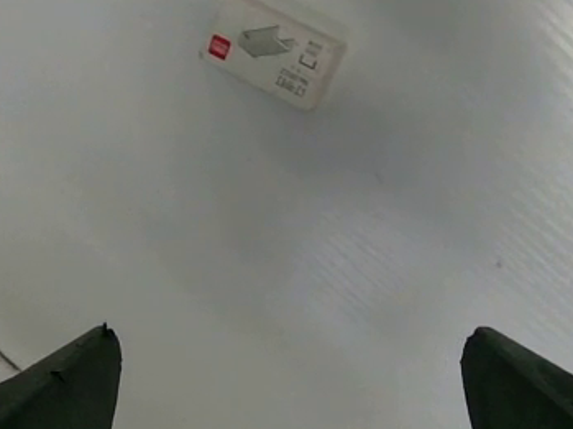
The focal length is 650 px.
distance from camera to point [550, 247]? (Unit: millimetres) Answer: 269 mm
please estimate depth for point [370, 58]
(Unit: millimetres) Answer: 270 mm
Please compute the straight-line distance between point [550, 247] and point [10, 201]. (Unit: millimetres) Answer: 270 mm
